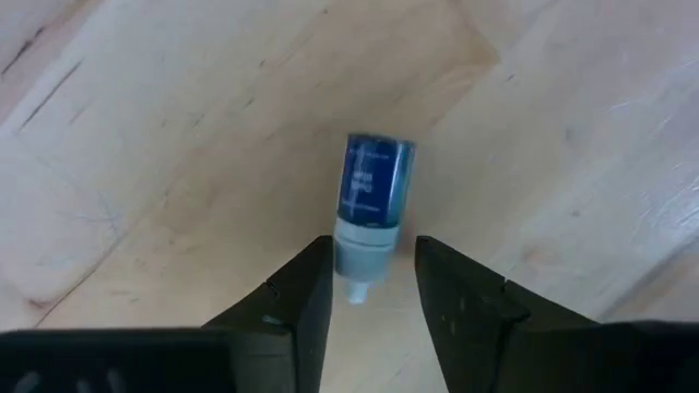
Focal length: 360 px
How far away does the blue-labelled bottle at 375,191 sit from the point where this was shot?
[a] 9cm
[b] 5cm
[a]
What's the depth of the point at 682,57 in this frame?
[a] 20cm
[b] 11cm
[b]
So how far away from us is the point at 174,144 in this picture?
[a] 5cm
[b] 10cm
[b]
With the point at 548,319 as zero, what's the depth of the point at 595,292?
[a] 6cm
[b] 10cm
[a]
